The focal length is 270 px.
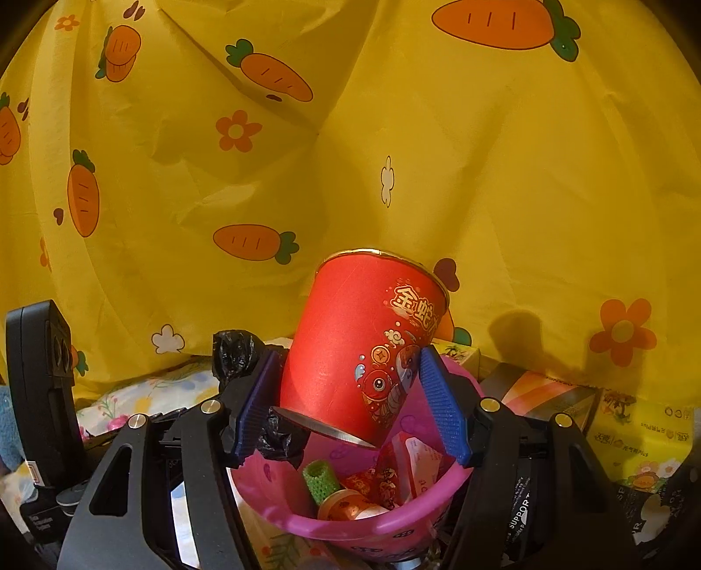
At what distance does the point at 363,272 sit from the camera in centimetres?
12.5

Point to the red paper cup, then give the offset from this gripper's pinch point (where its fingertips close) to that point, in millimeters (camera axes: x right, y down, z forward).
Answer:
(368,345), offset (7, -14, -24)

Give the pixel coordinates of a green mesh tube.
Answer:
[321,480]

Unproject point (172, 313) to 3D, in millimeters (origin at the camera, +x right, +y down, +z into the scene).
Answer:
(-322, 48, 418)

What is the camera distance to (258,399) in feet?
0.283

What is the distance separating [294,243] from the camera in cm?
53.6

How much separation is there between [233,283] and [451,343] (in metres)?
0.424

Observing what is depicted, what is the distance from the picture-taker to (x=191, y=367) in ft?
1.568

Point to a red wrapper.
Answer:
(381, 482)

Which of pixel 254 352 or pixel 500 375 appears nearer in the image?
pixel 254 352

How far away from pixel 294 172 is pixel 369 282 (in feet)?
1.444

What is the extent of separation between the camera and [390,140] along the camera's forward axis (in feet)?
1.075

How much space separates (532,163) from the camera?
19.6 centimetres

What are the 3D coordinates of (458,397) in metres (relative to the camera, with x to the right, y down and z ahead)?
(0.037, 0.037, 0.081)

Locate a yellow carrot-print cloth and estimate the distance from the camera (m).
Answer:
(394,153), 0.331 m

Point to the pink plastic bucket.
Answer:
(352,526)

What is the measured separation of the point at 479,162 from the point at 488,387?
26.7 cm

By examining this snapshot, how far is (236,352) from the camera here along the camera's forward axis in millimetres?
167

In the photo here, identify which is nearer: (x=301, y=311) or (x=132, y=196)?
(x=132, y=196)

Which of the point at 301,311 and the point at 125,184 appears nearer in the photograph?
the point at 125,184

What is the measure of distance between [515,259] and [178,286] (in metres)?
0.538

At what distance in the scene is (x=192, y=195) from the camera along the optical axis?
1.460 feet
